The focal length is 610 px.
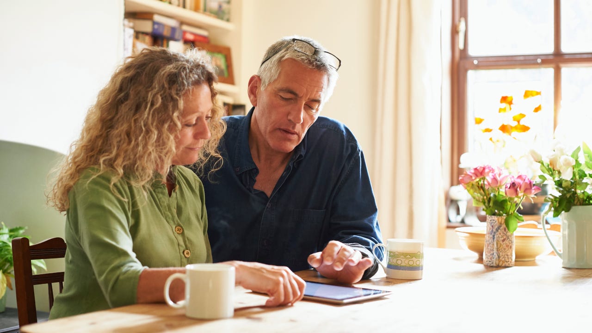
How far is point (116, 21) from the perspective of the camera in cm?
302

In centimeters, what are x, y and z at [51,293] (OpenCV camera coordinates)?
(-68, 35, 168)

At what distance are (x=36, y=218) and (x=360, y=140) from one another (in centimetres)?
193

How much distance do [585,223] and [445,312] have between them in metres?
0.88

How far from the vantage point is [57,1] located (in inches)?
106

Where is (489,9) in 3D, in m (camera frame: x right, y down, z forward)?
(1.23, -1.00, 3.86)

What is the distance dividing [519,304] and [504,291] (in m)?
0.14

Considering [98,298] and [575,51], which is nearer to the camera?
[98,298]

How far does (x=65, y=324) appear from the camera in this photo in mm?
955

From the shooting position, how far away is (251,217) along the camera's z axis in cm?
183

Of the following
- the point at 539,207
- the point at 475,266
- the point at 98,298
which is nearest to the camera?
the point at 98,298

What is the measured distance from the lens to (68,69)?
9.09 ft

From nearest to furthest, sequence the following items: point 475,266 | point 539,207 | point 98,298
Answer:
point 98,298 < point 475,266 < point 539,207

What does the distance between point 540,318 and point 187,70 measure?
89cm

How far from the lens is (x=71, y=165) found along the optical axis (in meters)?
1.29

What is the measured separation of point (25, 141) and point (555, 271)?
2115 mm

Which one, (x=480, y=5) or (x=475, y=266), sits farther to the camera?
(x=480, y=5)

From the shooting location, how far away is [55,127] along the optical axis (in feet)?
8.95

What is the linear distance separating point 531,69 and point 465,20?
20.2 inches

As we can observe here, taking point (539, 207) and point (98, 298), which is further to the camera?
point (539, 207)

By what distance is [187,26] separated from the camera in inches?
147

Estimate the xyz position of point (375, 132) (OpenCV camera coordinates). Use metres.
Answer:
(0.49, -0.20, 3.70)

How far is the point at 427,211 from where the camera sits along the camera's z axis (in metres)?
3.54
